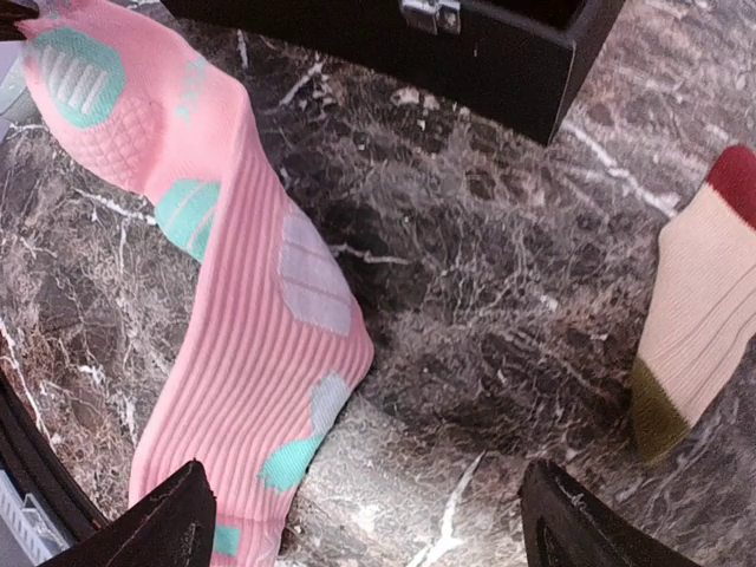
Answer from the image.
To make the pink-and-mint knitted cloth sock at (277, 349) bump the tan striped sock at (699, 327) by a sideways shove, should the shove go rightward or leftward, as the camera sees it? rightward
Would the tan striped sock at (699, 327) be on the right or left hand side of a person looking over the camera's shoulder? right
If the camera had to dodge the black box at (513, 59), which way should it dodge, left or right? left
